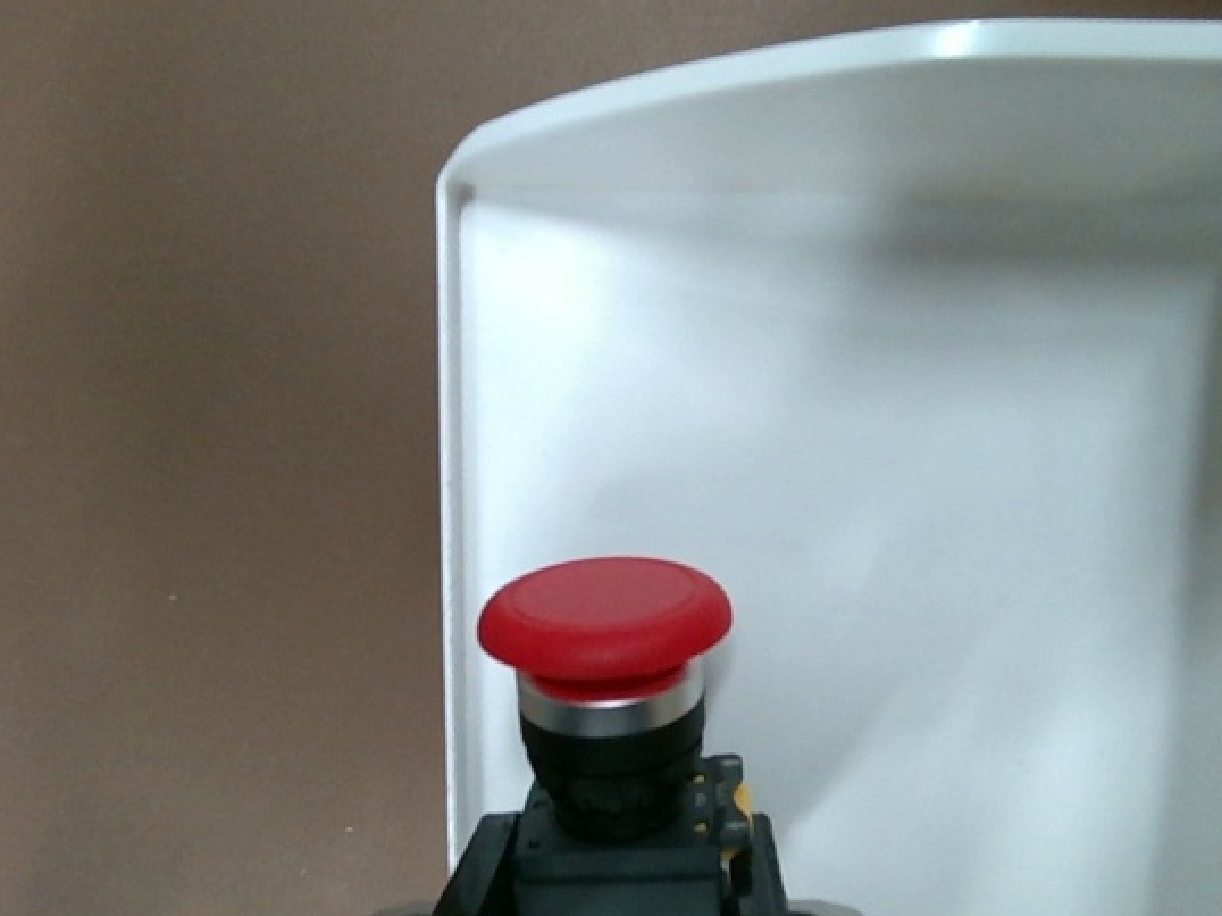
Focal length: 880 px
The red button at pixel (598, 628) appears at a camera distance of 131 mm.
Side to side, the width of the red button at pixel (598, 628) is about 39 mm.
